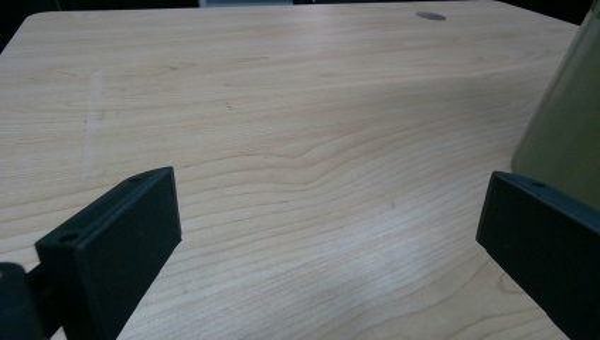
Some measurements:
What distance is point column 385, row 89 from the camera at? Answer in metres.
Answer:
That's 0.278 m.
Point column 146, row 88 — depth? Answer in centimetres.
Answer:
Its depth is about 25.0 cm.
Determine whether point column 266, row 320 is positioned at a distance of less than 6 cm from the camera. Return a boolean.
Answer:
False
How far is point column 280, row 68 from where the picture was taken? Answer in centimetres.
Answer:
It's roughly 29.7 cm from the lens.
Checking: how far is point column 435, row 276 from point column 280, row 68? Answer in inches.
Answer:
It's about 9.0 in.
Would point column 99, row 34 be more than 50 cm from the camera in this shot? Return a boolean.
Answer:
False
